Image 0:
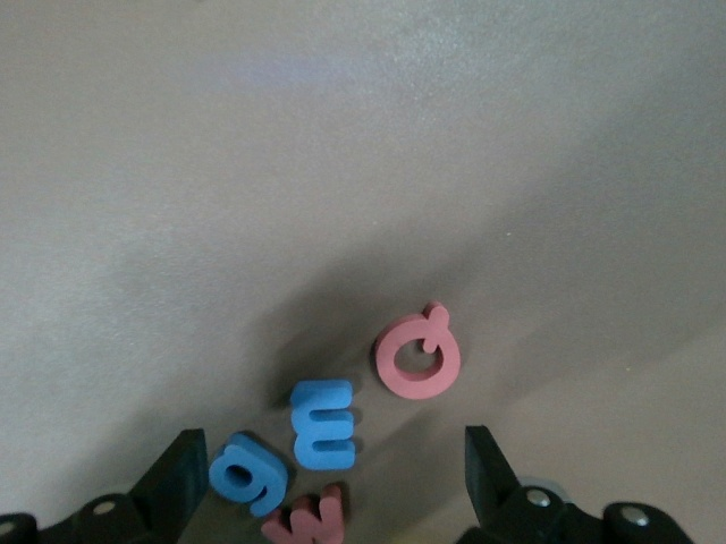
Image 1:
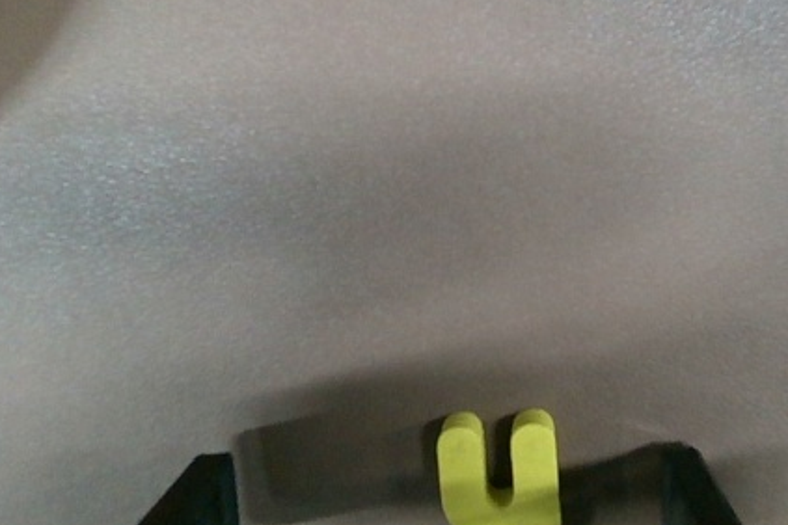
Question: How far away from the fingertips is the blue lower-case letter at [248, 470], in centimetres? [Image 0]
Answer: 4.9

